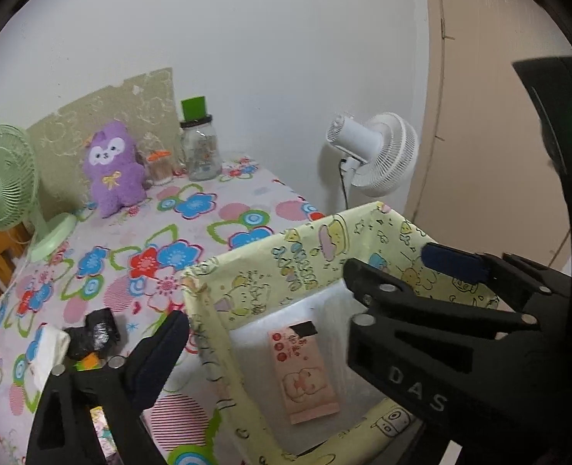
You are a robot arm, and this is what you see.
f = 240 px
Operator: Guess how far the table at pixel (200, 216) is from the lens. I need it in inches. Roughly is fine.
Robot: 15 inches.
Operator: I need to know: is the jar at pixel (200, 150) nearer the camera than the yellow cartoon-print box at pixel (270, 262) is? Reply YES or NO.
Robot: NO.
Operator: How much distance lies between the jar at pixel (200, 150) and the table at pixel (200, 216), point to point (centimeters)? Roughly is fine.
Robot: 17 centimeters.
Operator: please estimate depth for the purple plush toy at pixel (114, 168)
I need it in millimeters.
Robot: 391 millimeters.
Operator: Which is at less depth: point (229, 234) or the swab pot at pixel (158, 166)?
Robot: Point (229, 234).
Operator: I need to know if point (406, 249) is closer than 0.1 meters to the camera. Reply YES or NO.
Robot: NO.
